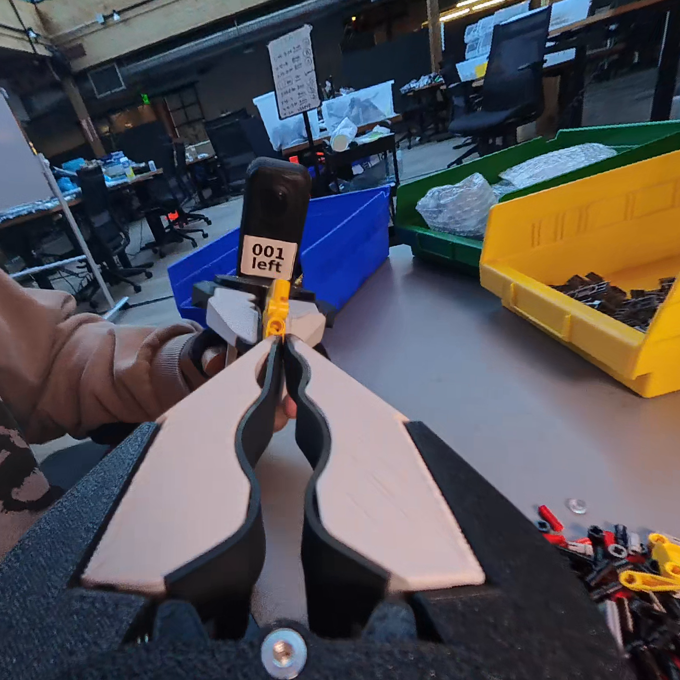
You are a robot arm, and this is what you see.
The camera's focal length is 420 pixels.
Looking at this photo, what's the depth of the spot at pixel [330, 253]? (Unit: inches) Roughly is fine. Roughly 20 inches
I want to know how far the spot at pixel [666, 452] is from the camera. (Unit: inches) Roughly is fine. Roughly 11 inches
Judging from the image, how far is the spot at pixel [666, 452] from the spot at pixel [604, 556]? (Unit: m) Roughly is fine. Roughly 0.09 meters
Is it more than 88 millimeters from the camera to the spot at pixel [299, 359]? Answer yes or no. Yes
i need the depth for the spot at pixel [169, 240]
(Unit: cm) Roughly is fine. Roughly 482 centimeters
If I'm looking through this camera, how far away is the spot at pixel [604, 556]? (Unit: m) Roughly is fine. Roughly 0.22 meters
